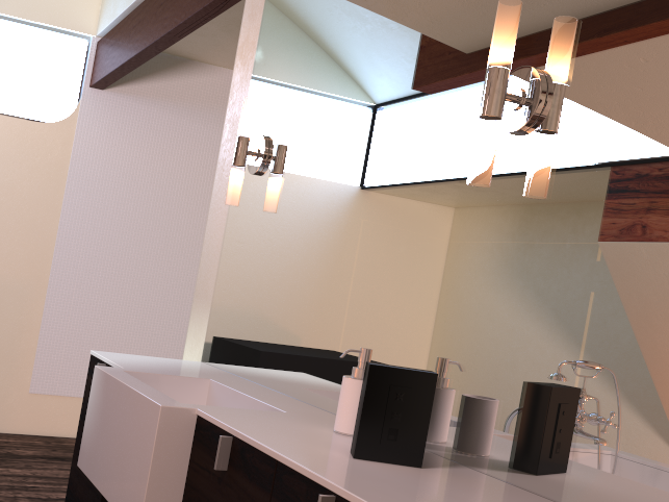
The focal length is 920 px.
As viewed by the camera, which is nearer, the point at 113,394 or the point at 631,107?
the point at 631,107

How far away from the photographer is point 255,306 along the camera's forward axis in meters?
2.63

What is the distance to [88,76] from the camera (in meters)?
5.73

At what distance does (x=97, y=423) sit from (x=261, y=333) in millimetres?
531

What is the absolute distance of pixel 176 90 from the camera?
236 inches

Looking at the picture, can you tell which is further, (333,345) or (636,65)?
(333,345)

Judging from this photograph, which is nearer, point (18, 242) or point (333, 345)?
point (333, 345)

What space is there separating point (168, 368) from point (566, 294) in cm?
139

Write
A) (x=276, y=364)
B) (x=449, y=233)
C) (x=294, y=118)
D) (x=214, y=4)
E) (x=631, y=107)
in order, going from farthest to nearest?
1. (x=214, y=4)
2. (x=294, y=118)
3. (x=276, y=364)
4. (x=449, y=233)
5. (x=631, y=107)

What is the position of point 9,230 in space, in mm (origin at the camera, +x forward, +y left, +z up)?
(5507, 1976, 126)

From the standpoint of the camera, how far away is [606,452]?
1365 millimetres

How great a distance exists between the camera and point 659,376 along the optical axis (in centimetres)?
131

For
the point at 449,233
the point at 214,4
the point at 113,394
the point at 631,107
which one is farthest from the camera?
the point at 214,4

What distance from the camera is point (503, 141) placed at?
68.2 inches

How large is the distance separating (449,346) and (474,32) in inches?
25.0

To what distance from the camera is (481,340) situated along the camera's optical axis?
5.49 feet

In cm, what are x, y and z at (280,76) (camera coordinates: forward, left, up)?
(279, 16, 52)

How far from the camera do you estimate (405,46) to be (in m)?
2.14

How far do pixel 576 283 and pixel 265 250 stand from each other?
4.23 feet

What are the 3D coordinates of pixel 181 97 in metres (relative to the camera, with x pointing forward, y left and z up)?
(6.00, 1.00, 1.00)

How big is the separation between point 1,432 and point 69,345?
0.67 m

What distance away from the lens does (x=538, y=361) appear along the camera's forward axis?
1527 mm

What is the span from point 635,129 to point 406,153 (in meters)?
0.67
